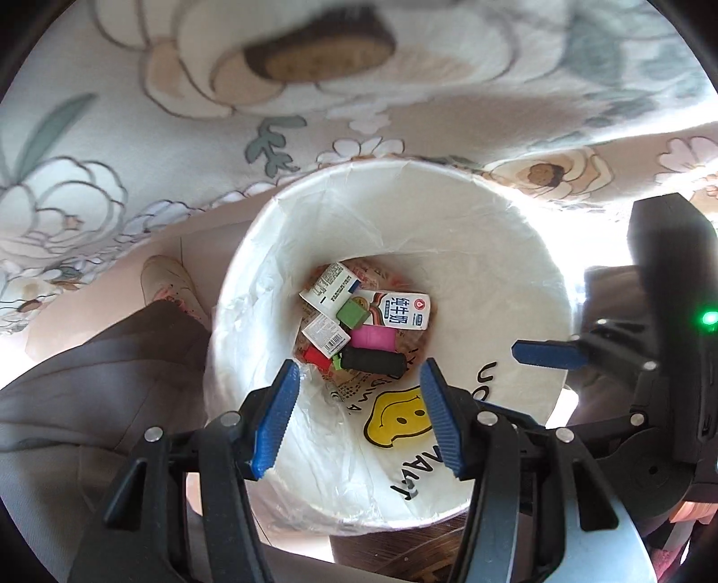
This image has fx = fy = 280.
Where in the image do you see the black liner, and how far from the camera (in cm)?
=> Not found
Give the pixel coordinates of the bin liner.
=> column 530, row 269
